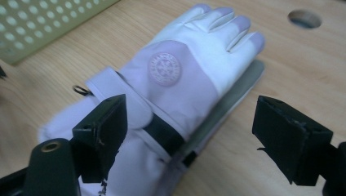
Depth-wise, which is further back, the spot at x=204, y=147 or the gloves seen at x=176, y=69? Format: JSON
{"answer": "spot at x=204, y=147"}
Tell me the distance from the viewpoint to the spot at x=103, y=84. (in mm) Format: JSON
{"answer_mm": 147}
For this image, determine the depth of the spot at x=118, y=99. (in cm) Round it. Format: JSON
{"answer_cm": 9}
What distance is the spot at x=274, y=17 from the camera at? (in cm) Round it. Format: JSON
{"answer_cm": 29}
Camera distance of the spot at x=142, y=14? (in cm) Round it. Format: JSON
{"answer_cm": 31}
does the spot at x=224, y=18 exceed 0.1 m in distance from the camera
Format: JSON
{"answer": true}
